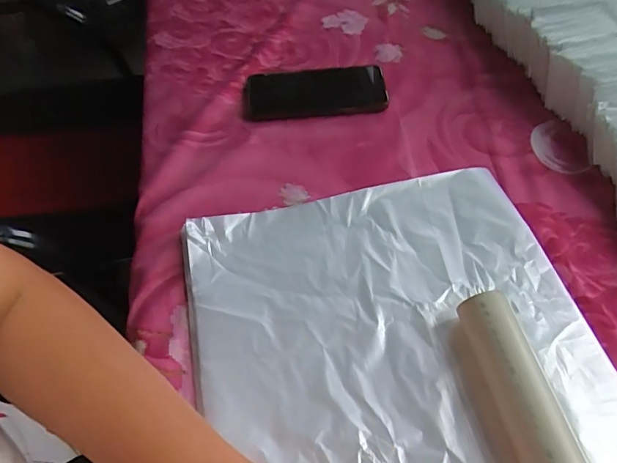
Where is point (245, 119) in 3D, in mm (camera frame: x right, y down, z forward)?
(-71, -127, 522)

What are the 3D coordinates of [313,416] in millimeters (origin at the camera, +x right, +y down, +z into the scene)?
(4, 137, 338)

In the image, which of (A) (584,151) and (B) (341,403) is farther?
(A) (584,151)

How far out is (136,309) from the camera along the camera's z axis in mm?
399

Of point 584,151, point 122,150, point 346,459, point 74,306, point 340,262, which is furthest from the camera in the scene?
point 122,150

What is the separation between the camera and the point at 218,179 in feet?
1.563

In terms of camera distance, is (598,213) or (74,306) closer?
(74,306)

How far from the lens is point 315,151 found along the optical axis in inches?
19.43

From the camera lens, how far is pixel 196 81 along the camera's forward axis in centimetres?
56.2

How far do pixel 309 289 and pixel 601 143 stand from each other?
0.324 m

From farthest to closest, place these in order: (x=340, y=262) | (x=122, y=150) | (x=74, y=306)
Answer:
(x=122, y=150), (x=340, y=262), (x=74, y=306)

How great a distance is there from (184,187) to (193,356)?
178mm

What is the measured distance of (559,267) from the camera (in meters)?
0.398

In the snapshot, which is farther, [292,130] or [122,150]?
[122,150]

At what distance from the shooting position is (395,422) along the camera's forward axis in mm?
332

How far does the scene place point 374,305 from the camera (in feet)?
1.252

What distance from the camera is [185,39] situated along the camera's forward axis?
0.610 meters

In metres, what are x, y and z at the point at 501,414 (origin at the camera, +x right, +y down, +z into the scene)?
(0.132, 0.125, 0.313)

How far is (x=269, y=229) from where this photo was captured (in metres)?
0.428

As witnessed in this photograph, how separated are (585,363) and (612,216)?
0.520 ft

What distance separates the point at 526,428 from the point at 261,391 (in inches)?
7.26

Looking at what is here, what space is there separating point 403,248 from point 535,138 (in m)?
0.208

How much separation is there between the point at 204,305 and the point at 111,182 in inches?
25.87
